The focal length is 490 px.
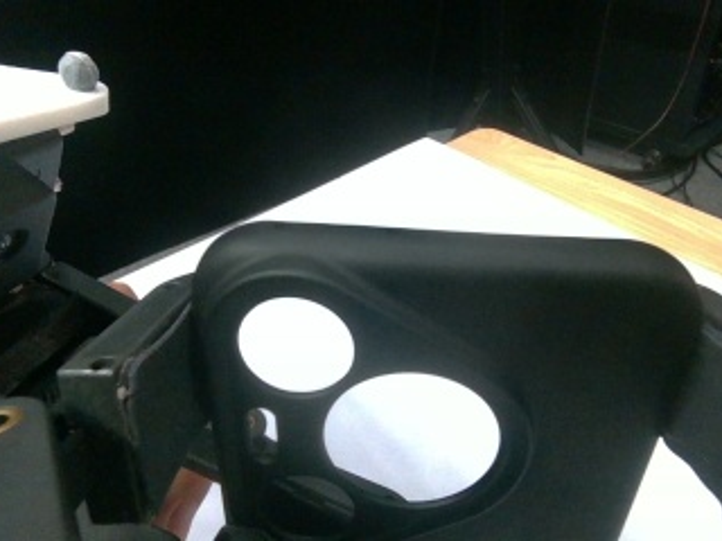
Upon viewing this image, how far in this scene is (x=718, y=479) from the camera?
0.071 m

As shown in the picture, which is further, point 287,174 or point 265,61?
point 287,174

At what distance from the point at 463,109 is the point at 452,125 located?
6.1 centimetres

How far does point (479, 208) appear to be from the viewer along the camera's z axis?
0.460 meters

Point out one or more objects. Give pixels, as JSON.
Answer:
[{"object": "case", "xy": [438, 373]}]

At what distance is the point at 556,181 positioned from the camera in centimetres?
50.8

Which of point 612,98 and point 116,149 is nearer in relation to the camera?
point 116,149

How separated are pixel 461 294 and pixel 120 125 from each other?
97.9cm

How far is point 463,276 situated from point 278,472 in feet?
0.152

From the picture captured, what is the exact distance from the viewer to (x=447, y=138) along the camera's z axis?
156.5cm

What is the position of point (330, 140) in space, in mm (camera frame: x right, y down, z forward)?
(-77, -332, 1259)

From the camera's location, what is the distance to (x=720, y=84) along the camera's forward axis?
1.419 meters

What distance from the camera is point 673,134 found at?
1.418 meters

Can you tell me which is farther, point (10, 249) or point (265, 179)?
point (265, 179)

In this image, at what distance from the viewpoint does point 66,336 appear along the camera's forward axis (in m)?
0.117

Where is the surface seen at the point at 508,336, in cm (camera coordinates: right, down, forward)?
(2.3, 1.0, 7.5)

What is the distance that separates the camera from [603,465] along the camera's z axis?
0.082 meters

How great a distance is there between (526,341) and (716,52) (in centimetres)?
178.6
